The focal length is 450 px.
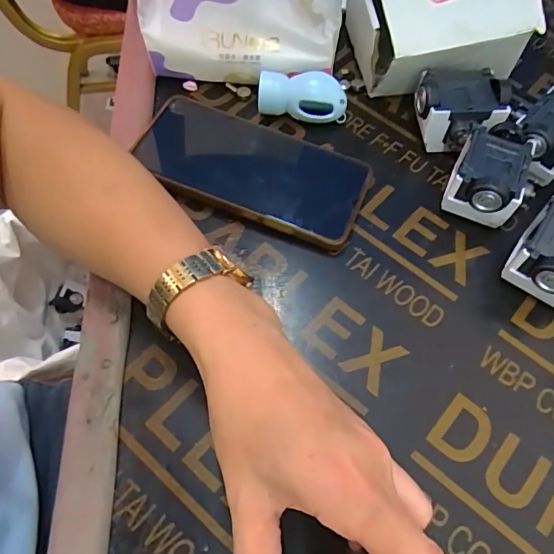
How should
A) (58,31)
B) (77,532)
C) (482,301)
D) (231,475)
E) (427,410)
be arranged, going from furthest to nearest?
1. (58,31)
2. (482,301)
3. (427,410)
4. (77,532)
5. (231,475)

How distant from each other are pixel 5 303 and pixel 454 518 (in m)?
0.599

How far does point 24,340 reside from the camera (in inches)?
26.13

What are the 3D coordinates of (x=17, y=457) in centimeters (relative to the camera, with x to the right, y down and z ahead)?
(-21.3, 14.9, 37.2)

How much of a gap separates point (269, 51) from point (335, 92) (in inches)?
2.41

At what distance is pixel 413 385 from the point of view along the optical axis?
25.9 centimetres

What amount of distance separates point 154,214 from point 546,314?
25.0 cm

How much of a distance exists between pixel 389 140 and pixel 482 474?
246 millimetres

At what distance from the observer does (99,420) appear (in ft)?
0.805

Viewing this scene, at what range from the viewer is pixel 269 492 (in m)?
0.184

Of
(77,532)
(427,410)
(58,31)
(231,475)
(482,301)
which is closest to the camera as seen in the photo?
(231,475)

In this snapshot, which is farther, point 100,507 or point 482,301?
point 482,301

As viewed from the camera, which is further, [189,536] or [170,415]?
[170,415]

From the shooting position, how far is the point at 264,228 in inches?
12.11

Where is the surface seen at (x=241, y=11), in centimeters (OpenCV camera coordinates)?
(-2.6, -19.8, 34.8)

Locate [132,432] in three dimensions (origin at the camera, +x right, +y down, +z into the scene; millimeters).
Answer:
(-80, 86, 248)

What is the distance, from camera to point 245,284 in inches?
9.30

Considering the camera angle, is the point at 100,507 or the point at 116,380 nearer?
the point at 100,507

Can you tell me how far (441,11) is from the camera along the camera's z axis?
0.324 metres

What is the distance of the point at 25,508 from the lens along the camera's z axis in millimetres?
349

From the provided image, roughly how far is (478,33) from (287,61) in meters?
0.139

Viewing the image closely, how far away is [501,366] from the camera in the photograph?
264 mm

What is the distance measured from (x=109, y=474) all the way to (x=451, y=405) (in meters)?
0.193
